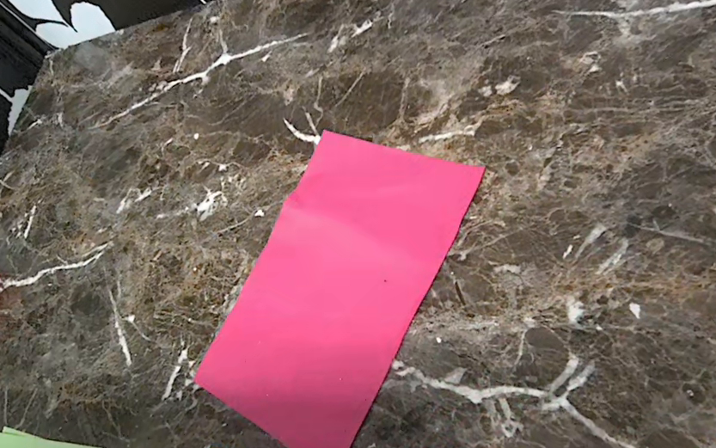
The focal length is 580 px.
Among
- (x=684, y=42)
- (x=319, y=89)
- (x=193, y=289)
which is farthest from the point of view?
(x=319, y=89)

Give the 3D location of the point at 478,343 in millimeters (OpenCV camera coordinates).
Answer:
(71, 67, 333)

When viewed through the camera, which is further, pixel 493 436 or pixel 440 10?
pixel 440 10

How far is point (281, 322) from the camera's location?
0.410 metres

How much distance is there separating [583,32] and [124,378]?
41.8 cm

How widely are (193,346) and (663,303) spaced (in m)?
0.324

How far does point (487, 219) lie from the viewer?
369mm

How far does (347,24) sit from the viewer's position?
0.529 m

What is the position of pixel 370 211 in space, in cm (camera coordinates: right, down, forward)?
(1.0, -0.5, 41.7)

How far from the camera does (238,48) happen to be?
59.4 cm

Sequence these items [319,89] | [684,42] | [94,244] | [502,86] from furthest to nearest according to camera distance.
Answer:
[94,244] > [319,89] > [502,86] > [684,42]

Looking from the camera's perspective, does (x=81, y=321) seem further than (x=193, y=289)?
Yes

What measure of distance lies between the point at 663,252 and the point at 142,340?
0.385m

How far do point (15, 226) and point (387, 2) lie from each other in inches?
18.19

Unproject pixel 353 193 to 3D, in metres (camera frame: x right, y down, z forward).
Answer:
(-0.003, -0.018, 0.433)

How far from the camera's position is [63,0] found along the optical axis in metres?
0.756

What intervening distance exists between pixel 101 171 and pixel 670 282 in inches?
21.21

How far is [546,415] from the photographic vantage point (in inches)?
11.66

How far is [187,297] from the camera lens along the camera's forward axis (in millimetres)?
469

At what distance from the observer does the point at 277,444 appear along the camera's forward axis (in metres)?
0.365

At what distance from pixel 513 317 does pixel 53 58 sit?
2.367 ft

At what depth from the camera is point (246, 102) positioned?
54.8 cm

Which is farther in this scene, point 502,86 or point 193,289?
point 193,289
